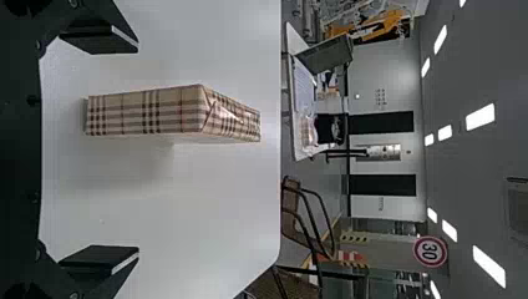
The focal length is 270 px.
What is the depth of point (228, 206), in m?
0.414
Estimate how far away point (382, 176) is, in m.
9.483
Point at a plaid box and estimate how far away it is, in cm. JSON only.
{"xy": [150, 112], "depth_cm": 18.4}
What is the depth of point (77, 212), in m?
0.204
